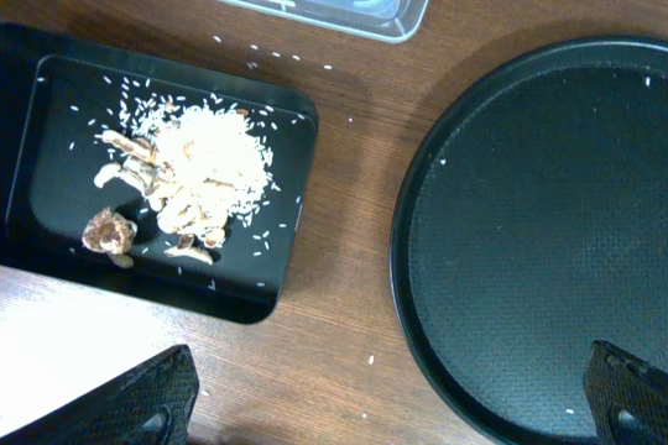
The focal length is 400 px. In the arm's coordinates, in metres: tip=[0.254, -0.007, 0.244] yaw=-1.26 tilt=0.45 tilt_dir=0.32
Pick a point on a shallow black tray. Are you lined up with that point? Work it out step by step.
Shallow black tray: pixel (53, 67)
Where the gripper would land: (394, 261)
Offset right in the image ≈ -0.298 m
Offset up in the image ≈ 0.166 m
Image right, in the arm's axes = (cos(yaw), sin(yaw)) = (cos(-1.26), sin(-1.26)) = (0.306, -0.952)
Image up, in the arm's axes = (-sin(yaw), cos(yaw)) = (0.952, 0.306)
Move = offset right × image right + offset up × image up = -0.298 × (0.306, -0.952) + 0.166 × (0.952, 0.306) = (0.067, 0.334) m
Goal = tip + move = (0.254, -0.007) + (0.067, 0.334) = (0.321, 0.327) m
Distance to move = √(0.067² + 0.334²) = 0.341 m
Lined up (within 0.02 m)? 0.341 ≥ 0.02, so no
